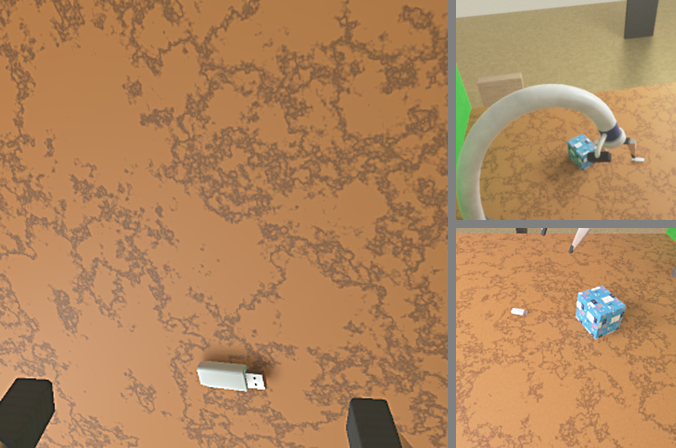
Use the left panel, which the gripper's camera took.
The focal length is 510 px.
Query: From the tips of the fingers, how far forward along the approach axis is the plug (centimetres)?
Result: approximately 16.6 centimetres
